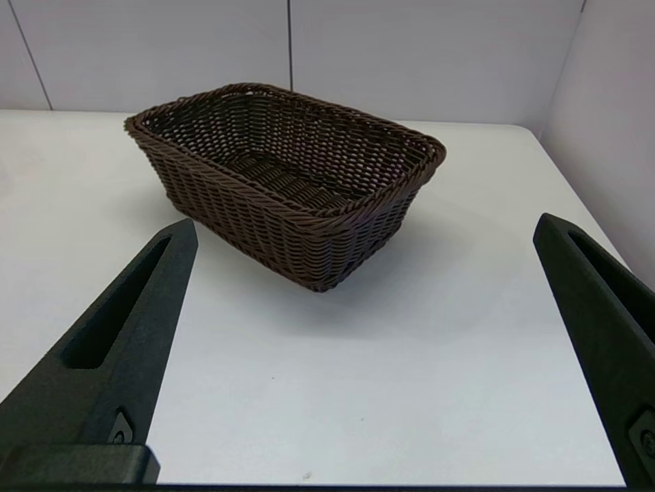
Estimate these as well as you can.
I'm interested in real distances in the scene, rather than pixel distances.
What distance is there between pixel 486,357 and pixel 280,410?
The distance is about 16.2 cm.
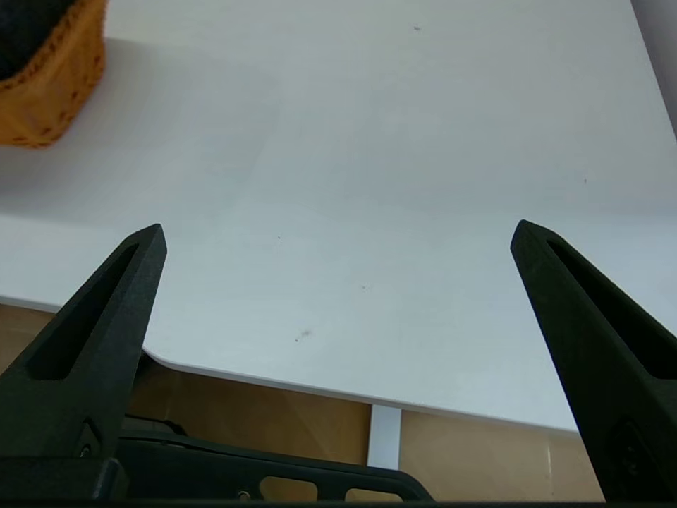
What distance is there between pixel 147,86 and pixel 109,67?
The distance is about 4.8 cm.
